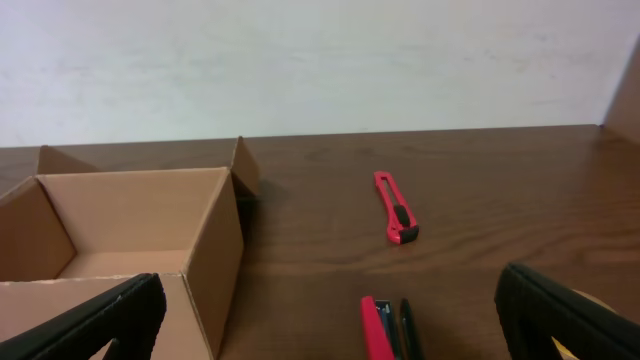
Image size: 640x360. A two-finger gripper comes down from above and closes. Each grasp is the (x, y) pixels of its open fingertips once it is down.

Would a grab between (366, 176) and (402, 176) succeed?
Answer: No

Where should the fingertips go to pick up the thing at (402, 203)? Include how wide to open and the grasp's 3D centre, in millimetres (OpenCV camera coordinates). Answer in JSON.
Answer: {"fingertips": [[375, 203], [413, 203]], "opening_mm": 48, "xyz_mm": [99, 32, 416]}

